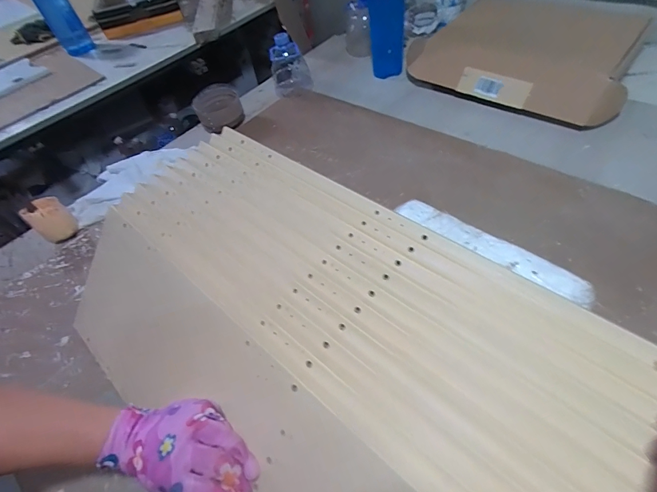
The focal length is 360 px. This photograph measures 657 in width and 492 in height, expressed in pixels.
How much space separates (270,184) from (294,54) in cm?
52.7

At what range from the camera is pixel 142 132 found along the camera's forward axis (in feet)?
5.578

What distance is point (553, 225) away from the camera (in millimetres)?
532

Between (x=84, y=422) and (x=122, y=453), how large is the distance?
51 millimetres

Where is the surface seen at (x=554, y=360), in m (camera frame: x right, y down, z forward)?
(0.183, 0.093, 0.293)

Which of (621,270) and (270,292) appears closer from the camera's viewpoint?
(270,292)

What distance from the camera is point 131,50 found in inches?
56.61

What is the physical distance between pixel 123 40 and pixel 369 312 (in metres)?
1.747

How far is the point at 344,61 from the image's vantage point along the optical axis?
3.310ft

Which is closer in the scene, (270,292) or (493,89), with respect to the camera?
(270,292)

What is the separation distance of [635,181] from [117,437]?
2.751ft

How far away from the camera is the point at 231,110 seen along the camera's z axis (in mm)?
826

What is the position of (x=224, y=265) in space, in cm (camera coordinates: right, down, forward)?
(-11.7, 2.2, 40.5)

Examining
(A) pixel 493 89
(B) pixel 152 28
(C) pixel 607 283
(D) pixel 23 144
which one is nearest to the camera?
(C) pixel 607 283

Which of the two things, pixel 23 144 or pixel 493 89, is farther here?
pixel 23 144

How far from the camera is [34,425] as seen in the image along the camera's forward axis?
0.344 m

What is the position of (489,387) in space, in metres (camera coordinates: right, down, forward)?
(0.128, 0.112, 0.287)

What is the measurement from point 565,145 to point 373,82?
17.67 inches

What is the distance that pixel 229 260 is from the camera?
0.409 m

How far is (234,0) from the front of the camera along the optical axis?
1.544 m

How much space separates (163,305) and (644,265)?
627 mm

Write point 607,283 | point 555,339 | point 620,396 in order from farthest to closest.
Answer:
point 607,283 → point 555,339 → point 620,396

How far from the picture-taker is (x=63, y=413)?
1.166 ft
